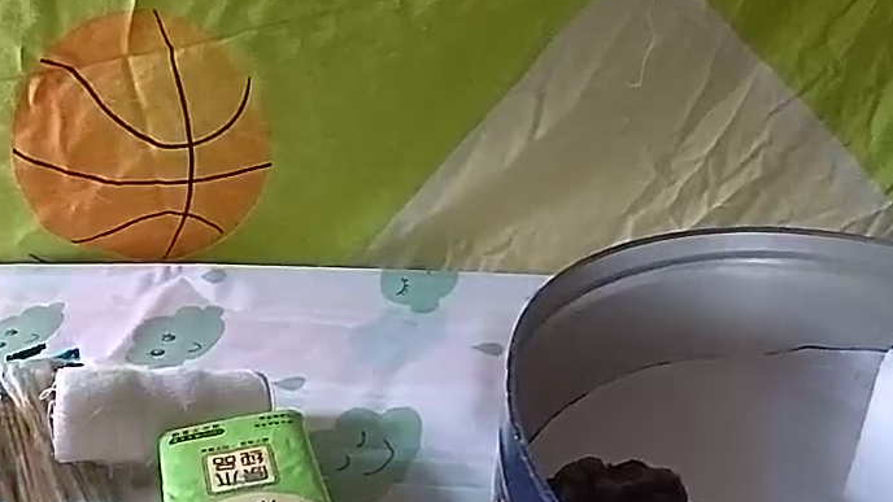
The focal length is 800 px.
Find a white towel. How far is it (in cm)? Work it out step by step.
Pixel: (114, 415)
Opposite edges: (52, 415), (238, 415)
Span in the image = 238 - 52 = 186 px
True span ≈ 6.5 cm
Depth = focal length × true span / span in the image = 800 × 6.5 / 186 = 28.0 cm
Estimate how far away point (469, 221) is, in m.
0.414
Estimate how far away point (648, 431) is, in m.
0.275
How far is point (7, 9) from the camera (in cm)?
36.2
